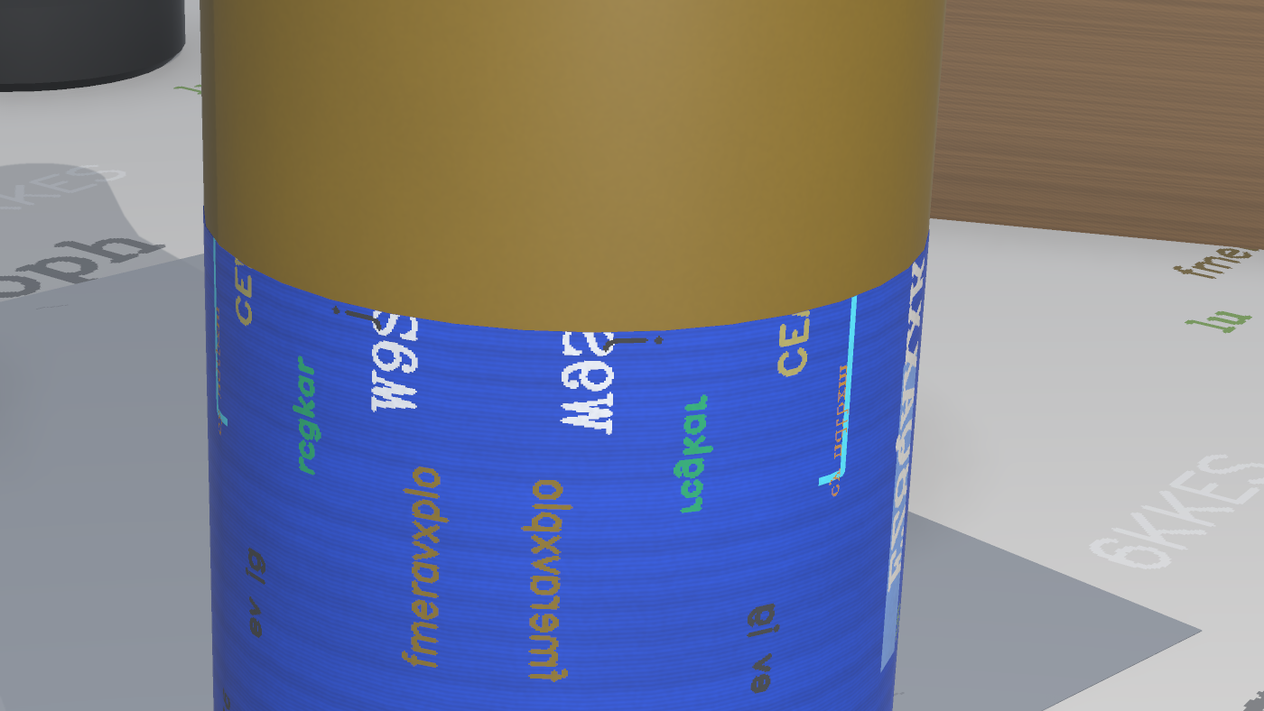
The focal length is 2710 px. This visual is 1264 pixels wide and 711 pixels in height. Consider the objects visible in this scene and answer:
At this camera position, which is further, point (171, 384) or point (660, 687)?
point (171, 384)

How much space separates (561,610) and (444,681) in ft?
0.054

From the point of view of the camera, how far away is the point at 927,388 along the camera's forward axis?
713 mm

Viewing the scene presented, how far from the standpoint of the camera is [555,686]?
30.5 cm

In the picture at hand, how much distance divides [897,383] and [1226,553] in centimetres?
32.2

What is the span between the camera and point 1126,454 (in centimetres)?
67.4

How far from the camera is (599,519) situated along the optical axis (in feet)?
0.976

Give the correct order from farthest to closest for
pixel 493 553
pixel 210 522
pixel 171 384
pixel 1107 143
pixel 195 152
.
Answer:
1. pixel 195 152
2. pixel 1107 143
3. pixel 171 384
4. pixel 210 522
5. pixel 493 553

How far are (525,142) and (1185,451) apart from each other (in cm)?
42.5

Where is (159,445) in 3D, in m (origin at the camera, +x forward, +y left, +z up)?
(0.657, 0.115, -0.022)

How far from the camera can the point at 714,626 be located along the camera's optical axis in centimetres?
30.6

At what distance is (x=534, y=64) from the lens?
0.280m

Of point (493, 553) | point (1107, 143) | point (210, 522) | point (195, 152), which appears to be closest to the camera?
point (493, 553)

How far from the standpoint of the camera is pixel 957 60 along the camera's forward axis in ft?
2.739

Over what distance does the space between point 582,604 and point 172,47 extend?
0.725 meters

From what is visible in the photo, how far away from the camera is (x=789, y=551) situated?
0.309 meters

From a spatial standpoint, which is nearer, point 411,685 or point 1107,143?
point 411,685

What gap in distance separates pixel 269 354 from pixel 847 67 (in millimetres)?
73

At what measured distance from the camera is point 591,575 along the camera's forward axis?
0.984 ft

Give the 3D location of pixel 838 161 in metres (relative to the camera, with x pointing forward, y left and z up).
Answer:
(0.295, -0.023, 0.021)

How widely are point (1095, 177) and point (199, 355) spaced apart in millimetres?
291

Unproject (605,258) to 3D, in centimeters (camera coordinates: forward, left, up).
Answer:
(28.7, 0.3, 1.0)

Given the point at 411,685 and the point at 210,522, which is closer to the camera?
the point at 411,685
